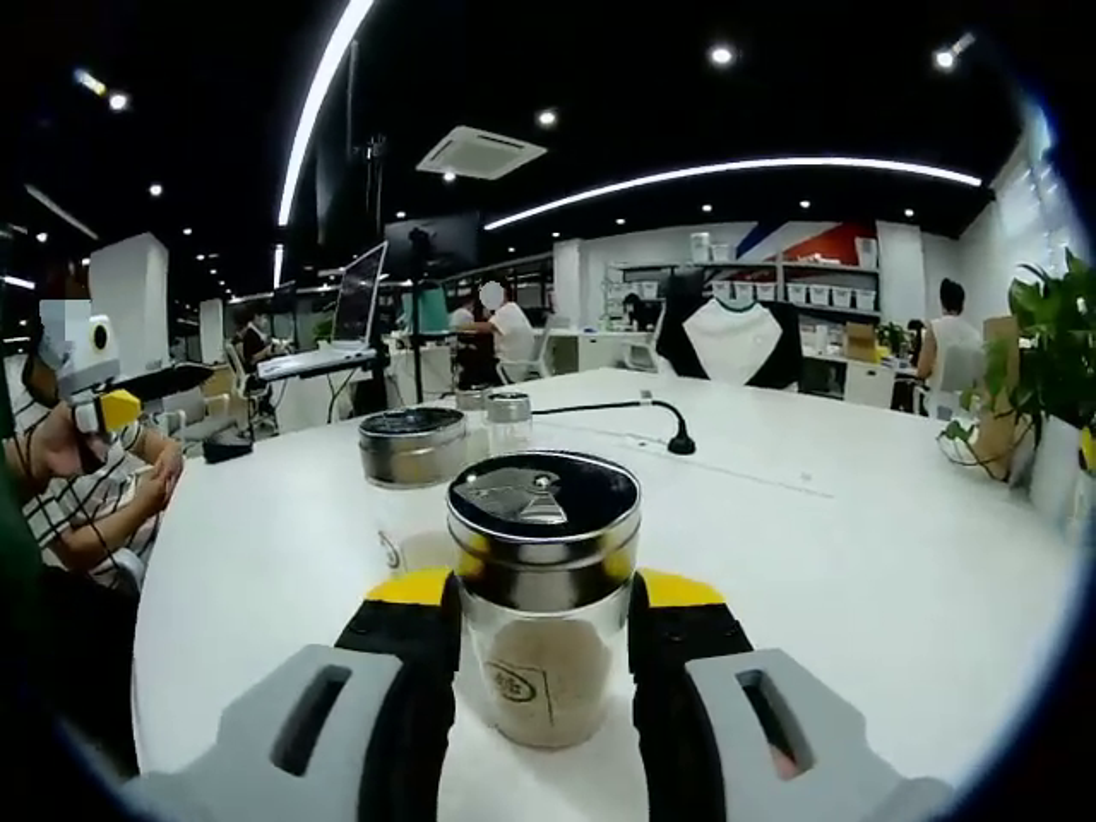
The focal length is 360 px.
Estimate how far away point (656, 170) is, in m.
3.324
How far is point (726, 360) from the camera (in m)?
0.981
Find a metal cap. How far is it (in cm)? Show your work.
Position in the image: (507, 406)
Edges: (487, 406), (530, 406)
Apparent size = 530 − 487 = 43 px
Physical size ≈ 4.2 cm
Distance from the camera = focal length × physical size / apparent size = 360 × 4.2 / 43 = 35.2 cm
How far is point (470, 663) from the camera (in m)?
0.152
